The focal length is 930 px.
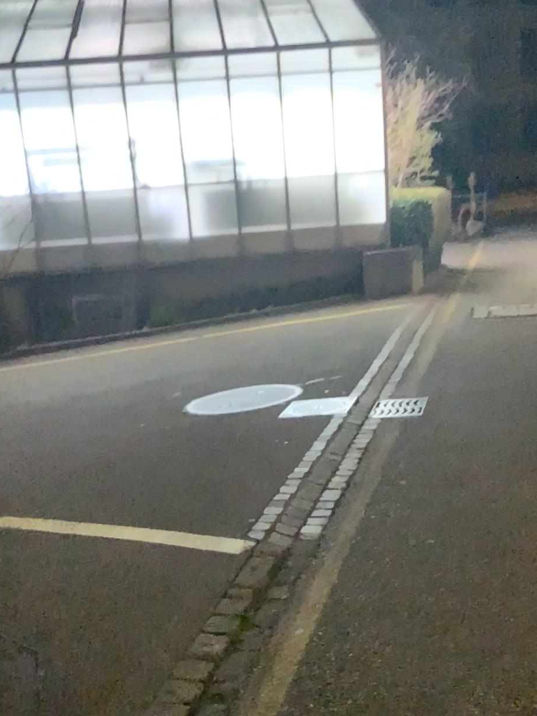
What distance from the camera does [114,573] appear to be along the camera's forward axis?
4003 mm

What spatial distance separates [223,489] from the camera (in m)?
4.91

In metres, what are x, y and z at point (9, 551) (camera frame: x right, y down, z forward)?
(-1.22, 0.91, 4.35)

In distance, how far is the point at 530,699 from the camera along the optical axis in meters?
2.72

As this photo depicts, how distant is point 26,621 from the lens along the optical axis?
356 cm

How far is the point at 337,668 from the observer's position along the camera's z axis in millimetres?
3042

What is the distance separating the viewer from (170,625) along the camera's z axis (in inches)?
137

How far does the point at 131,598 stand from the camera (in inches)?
147

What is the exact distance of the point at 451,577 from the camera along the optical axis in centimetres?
366

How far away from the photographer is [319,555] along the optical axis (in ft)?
13.3
